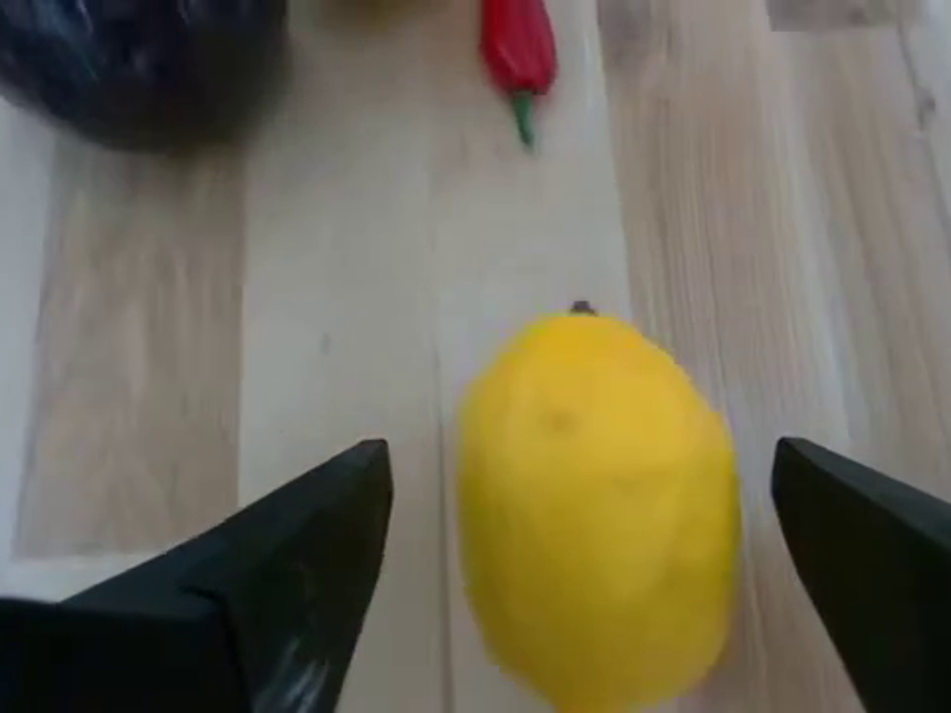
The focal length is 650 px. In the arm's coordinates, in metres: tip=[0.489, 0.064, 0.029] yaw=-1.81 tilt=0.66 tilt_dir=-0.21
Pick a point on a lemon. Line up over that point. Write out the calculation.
Lemon: at (597, 504)
Where the gripper would land: (587, 469)
Error right in the picture ≈ 0.001 m
Error up in the picture ≈ -0.007 m
Picture right, in the arm's axes = (cos(yaw), sin(yaw)) = (cos(-1.81), sin(-1.81)) = (-0.237, -0.972)
Picture up, in the arm's axes = (-sin(yaw), cos(yaw)) = (0.972, -0.237)
Move = error right × picture right + error up × picture up = 0.001 × (-0.237, -0.972) + (-0.007) × (0.972, -0.237) = (-0.007, 0.001) m
New position = tip + move = (0.489, 0.064) + (-0.007, 0.001) = (0.482, 0.065) m
Length of the move = √((-0.007)² + 0.001²) = 0.007 m
Lined up before the move (within 0.02 m)? 0.007 < 0.02, so yes
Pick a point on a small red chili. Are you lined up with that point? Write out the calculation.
Small red chili: at (520, 46)
Where the gripper would land: (587, 469)
Error right in the picture ≈ -0.012 m
Error up in the picture ≈ 0.101 m
Picture right, in the arm's axes = (cos(yaw), sin(yaw)) = (cos(-1.81), sin(-1.81)) = (-0.237, -0.972)
Picture up, in the arm's axes = (-sin(yaw), cos(yaw)) = (0.972, -0.237)
Move = error right × picture right + error up × picture up = -0.012 × (-0.237, -0.972) + 0.101 × (0.972, -0.237) = (0.101, -0.012) m
New position = tip + move = (0.489, 0.064) + (0.101, -0.012) = (0.590, 0.052) m
Length of the move = √(0.101² + (-0.012)²) = 0.102 m
Lined up (within 0.02 m)? 0.102 ≥ 0.02, so no
